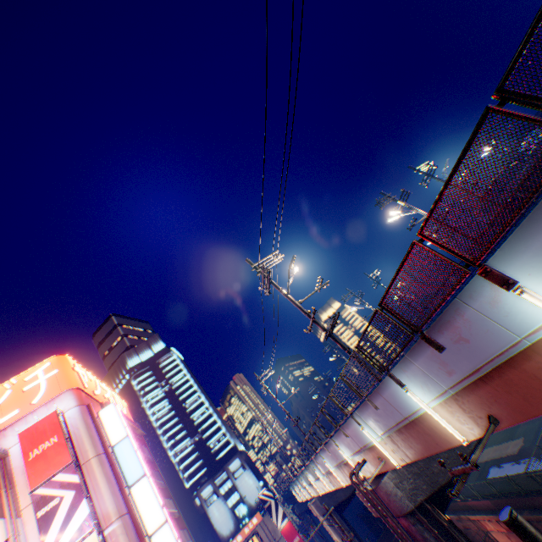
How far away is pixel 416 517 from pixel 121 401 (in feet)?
113

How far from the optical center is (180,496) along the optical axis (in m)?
59.3

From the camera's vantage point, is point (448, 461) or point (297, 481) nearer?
point (448, 461)

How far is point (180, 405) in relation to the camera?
71.7 m

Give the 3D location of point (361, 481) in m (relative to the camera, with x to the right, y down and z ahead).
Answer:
(4.38, 10.22, 13.16)

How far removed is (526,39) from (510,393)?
637 cm

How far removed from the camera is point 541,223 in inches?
160

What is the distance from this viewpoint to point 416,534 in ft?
38.5

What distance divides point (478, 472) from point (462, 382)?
1230 inches

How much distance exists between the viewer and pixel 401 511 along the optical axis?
11.8m

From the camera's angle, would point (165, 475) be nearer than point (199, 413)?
Yes

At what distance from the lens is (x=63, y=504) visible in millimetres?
17484

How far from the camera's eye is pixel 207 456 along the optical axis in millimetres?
64250

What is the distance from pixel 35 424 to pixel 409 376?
87.1ft

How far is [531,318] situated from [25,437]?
29.5 metres

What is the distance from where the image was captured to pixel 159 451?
64.7 metres

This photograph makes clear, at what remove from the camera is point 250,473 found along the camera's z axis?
204 ft

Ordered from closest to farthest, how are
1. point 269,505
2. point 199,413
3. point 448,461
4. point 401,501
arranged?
1. point 401,501
2. point 448,461
3. point 269,505
4. point 199,413

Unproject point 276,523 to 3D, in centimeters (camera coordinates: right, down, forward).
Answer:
(74, 3416, 3662)

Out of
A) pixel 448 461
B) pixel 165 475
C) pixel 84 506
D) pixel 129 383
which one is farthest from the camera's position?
pixel 129 383

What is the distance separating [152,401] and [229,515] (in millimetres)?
31778

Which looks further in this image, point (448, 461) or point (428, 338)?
point (448, 461)

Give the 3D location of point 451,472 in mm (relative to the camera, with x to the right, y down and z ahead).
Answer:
(4050, 4505, 6070)
